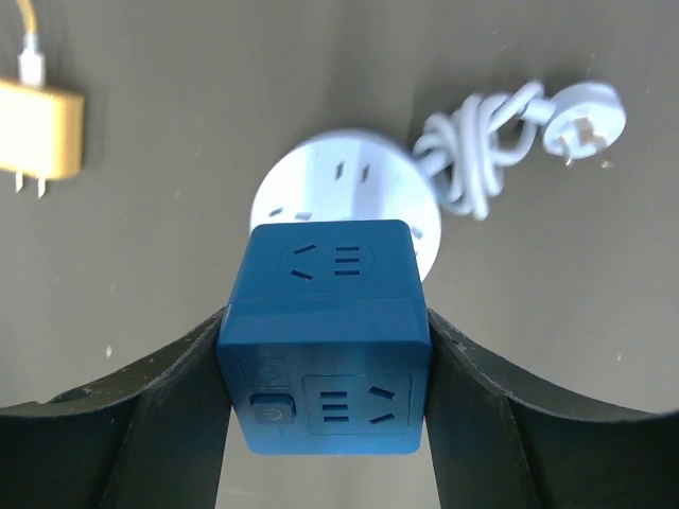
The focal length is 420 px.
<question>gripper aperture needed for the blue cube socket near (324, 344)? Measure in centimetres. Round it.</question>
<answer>The blue cube socket near (324, 344): about 5 cm.</answer>
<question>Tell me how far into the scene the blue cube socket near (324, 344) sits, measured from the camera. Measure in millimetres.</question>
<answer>Roughly 106 mm.</answer>
